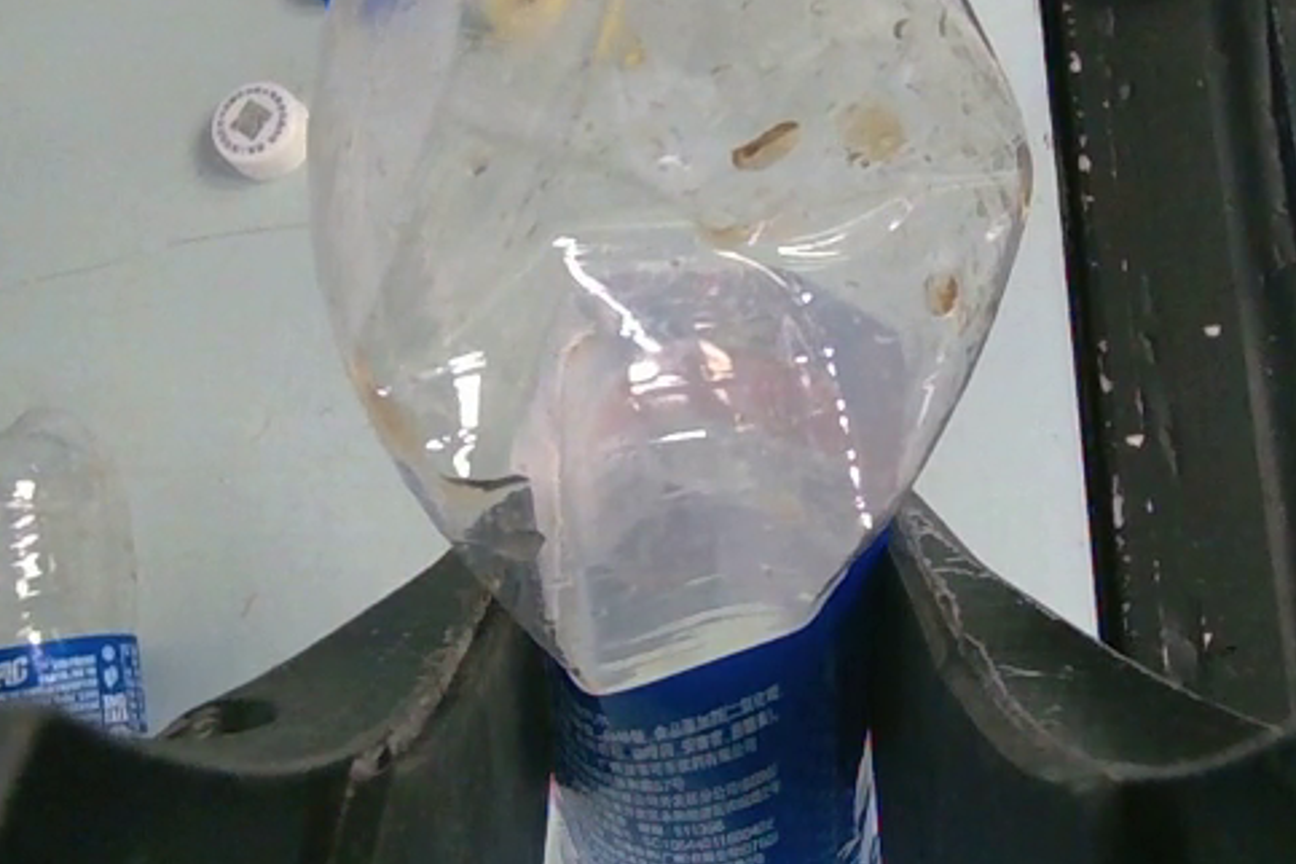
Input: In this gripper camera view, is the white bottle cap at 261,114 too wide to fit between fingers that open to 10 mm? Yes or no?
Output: yes
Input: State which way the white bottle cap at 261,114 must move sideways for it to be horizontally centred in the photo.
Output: right
